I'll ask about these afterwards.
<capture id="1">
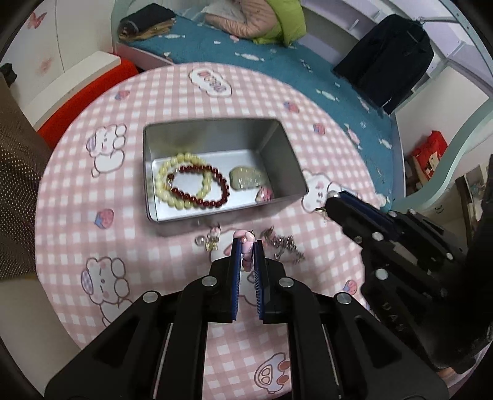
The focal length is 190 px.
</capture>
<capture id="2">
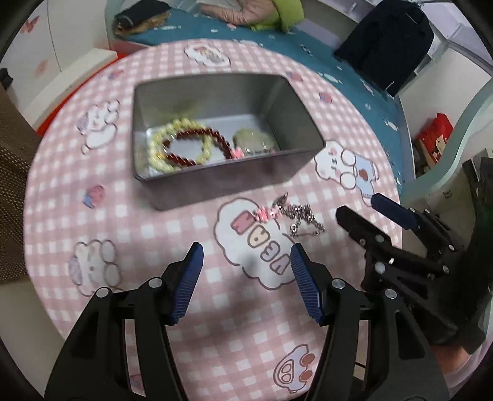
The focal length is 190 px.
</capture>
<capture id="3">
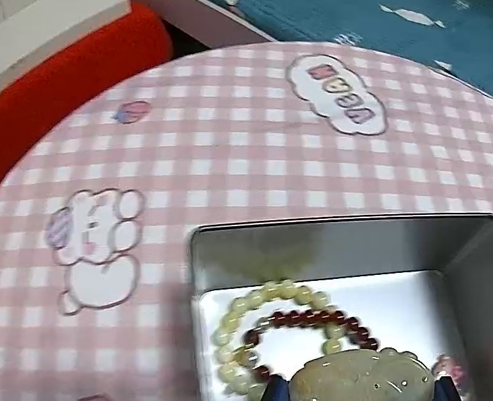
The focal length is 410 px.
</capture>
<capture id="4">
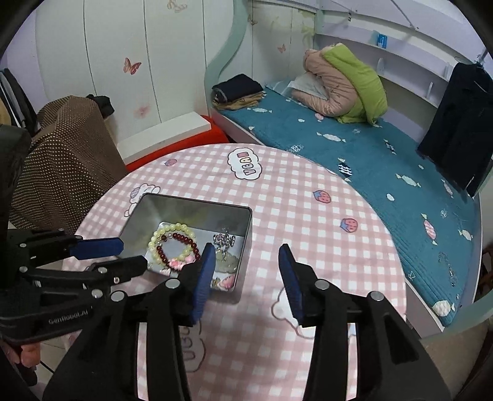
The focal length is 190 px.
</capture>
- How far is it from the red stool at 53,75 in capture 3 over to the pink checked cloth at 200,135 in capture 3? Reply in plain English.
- The actual distance between the red stool at 53,75 in capture 3 and the pink checked cloth at 200,135 in capture 3 is close to 83.2 centimetres.
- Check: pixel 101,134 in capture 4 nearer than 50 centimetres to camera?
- no
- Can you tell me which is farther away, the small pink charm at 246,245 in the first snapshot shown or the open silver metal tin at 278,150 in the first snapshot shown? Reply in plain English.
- Between the small pink charm at 246,245 in the first snapshot shown and the open silver metal tin at 278,150 in the first snapshot shown, the more distant from the lens is the open silver metal tin.
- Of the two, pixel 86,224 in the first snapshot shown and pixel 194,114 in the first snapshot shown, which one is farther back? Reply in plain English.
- Given pixel 86,224 in the first snapshot shown and pixel 194,114 in the first snapshot shown, the farther one from the lens is pixel 194,114 in the first snapshot shown.
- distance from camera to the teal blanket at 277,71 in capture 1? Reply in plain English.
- The scene depth at the teal blanket at 277,71 in capture 1 is 85.4 centimetres.
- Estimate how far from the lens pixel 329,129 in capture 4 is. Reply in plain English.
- The camera's distance to pixel 329,129 in capture 4 comes out to 101.1 centimetres.
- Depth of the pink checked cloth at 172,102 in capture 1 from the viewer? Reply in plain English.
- The pink checked cloth at 172,102 in capture 1 sits 24.3 centimetres from the camera.
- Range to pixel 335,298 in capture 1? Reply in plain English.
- Pixel 335,298 in capture 1 has a depth from the camera of 6.5 centimetres.
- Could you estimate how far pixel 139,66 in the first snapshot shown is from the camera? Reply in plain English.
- The distance between the lens and pixel 139,66 in the first snapshot shown is 77.2 centimetres.
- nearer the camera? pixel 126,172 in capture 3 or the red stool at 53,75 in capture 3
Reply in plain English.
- Comparing how far pixel 126,172 in capture 3 and the red stool at 53,75 in capture 3 are from the camera, the nearer is pixel 126,172 in capture 3.
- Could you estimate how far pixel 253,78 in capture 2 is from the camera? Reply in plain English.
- Measured from the camera, pixel 253,78 in capture 2 is 15.7 centimetres away.
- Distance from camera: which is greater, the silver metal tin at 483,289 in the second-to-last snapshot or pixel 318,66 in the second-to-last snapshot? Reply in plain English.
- Between the silver metal tin at 483,289 in the second-to-last snapshot and pixel 318,66 in the second-to-last snapshot, the one lying at greater depth is pixel 318,66 in the second-to-last snapshot.
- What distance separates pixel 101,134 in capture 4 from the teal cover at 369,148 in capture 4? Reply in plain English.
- Pixel 101,134 in capture 4 and the teal cover at 369,148 in capture 4 sit about 139.6 centimetres from each other.
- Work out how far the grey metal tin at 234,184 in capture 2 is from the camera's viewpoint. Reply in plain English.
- The depth of the grey metal tin at 234,184 in capture 2 is 15.7 centimetres.
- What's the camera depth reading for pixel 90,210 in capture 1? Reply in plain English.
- From where the picture was taken, pixel 90,210 in capture 1 is about 16.0 centimetres away.
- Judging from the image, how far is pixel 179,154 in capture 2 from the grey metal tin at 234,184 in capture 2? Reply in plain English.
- The segment joining pixel 179,154 in capture 2 and the grey metal tin at 234,184 in capture 2 has a length of 6.7 centimetres.
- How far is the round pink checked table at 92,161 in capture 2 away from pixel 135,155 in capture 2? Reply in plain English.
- In the real scene, the round pink checked table at 92,161 in capture 2 and pixel 135,155 in capture 2 are separated by 10.6 centimetres, point to point.
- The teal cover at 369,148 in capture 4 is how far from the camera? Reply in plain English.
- The camera is separated from the teal cover at 369,148 in capture 4 by 88.7 centimetres.
